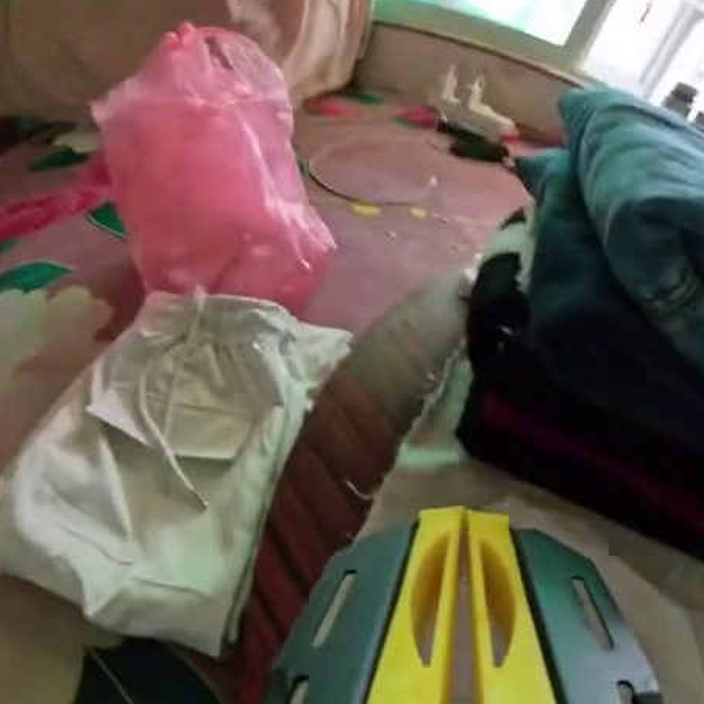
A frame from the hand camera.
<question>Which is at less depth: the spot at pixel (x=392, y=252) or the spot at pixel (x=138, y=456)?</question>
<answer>The spot at pixel (x=138, y=456) is closer to the camera.</answer>
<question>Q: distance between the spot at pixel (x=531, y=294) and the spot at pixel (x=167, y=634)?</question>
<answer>Around 35.3 cm.</answer>
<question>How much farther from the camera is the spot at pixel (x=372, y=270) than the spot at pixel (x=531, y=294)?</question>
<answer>Looks like 42.6 cm.</answer>
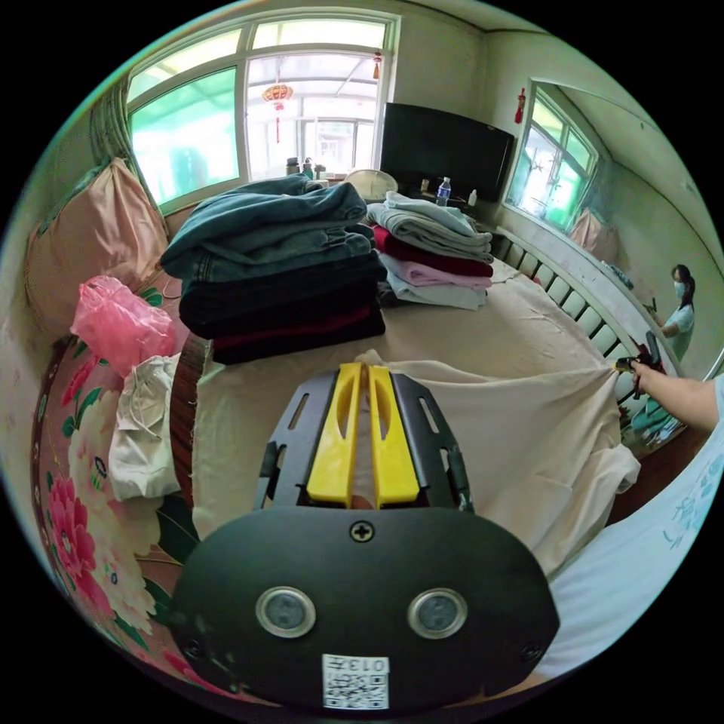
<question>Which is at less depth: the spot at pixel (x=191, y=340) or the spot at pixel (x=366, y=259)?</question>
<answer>The spot at pixel (x=366, y=259) is closer to the camera.</answer>
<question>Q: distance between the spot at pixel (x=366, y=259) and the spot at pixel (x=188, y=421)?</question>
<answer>Around 43.4 cm.</answer>
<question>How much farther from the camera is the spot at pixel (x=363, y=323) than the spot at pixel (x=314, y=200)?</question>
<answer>Looks like 18.5 cm.</answer>
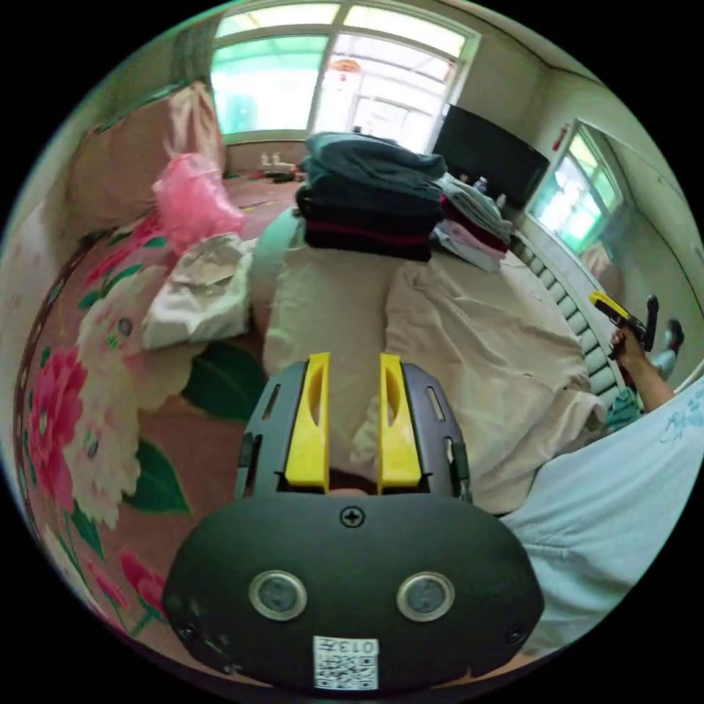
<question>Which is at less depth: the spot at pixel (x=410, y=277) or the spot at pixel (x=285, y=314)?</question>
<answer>The spot at pixel (x=285, y=314) is closer to the camera.</answer>
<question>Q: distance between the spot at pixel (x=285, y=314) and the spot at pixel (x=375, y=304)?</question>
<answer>Around 17.6 cm.</answer>
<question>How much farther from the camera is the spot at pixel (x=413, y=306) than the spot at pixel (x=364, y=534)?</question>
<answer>Looks like 36.6 cm.</answer>
